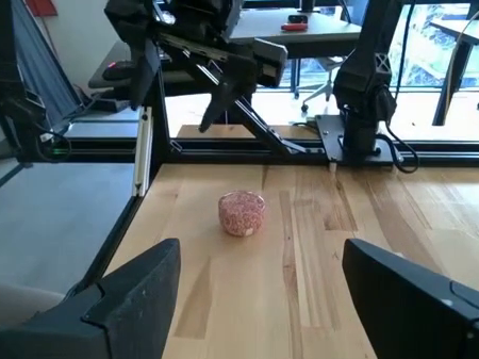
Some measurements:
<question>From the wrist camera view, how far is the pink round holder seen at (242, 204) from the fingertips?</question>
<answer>13.7 inches from the fingertips.</answer>
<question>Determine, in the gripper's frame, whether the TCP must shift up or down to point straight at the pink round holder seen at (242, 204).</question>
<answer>You'd move down.</answer>
